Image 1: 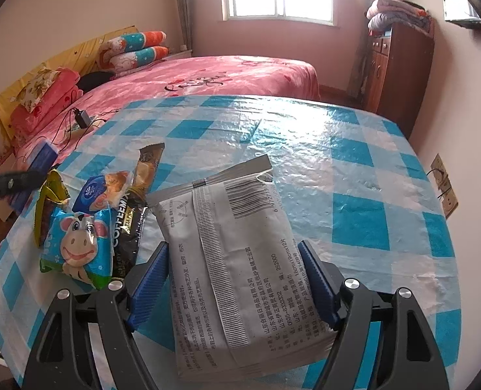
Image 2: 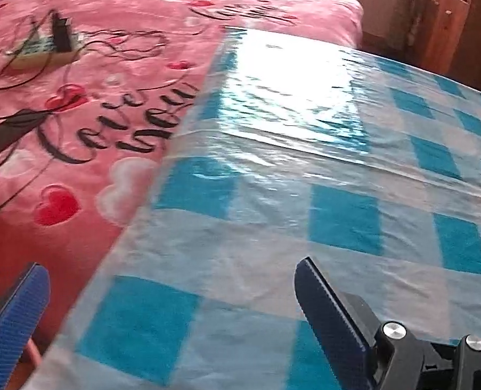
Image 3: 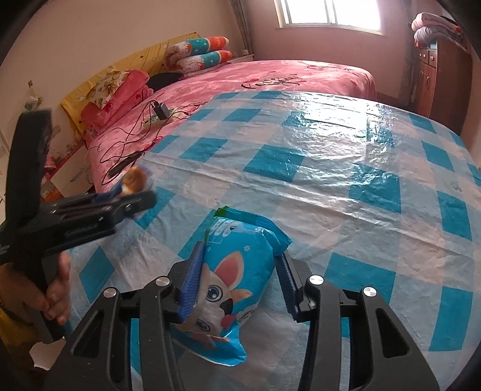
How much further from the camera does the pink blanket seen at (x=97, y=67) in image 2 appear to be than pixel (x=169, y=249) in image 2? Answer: Approximately 0.357 metres.
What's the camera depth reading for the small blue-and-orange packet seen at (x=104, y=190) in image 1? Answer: 0.176 metres.
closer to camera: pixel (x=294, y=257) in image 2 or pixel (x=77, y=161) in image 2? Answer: Pixel (x=294, y=257) in image 2 is closest.
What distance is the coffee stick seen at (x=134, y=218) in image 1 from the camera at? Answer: Close to 0.155 metres.
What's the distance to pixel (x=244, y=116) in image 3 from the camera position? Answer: About 0.301 metres from the camera.
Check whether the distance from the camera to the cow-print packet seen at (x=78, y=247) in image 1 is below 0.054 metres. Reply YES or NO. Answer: NO
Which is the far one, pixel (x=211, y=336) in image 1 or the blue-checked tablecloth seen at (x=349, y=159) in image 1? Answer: The blue-checked tablecloth seen at (x=349, y=159) in image 1 is farther.
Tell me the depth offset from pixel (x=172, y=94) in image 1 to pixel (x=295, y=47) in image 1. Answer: Something like 1.130 metres.
